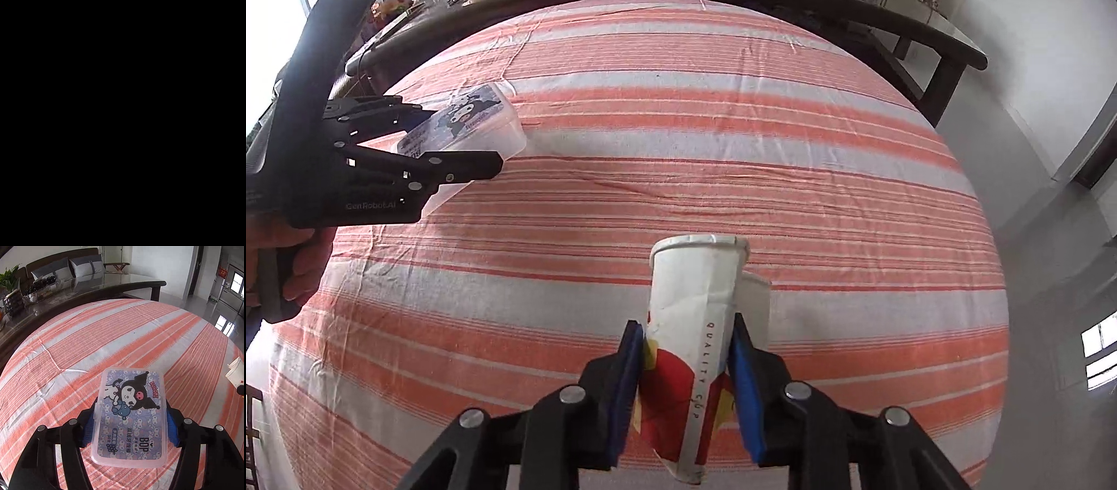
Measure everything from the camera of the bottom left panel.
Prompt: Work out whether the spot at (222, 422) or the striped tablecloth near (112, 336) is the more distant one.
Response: striped tablecloth near (112, 336)

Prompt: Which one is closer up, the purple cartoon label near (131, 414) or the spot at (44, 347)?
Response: purple cartoon label near (131, 414)

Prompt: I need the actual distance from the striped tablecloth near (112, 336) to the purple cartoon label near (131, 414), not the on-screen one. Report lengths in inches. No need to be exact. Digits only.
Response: 6

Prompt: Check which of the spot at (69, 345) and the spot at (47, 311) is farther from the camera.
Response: spot at (47, 311)

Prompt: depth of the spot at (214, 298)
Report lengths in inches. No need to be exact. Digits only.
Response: 94

